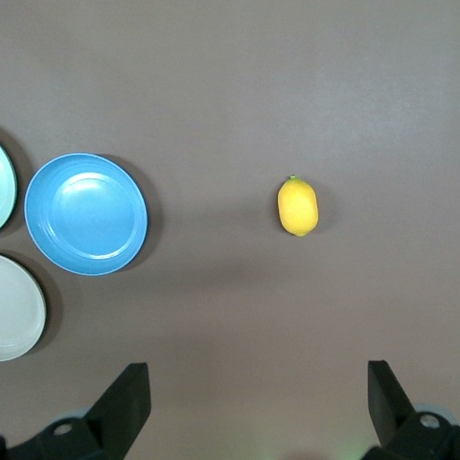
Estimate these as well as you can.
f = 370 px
Could you work out the full three-part move from my fingertips to the lemon (metres)? Roughly is fine. 0.03 m to the right, 0.05 m up, 0.39 m forward.
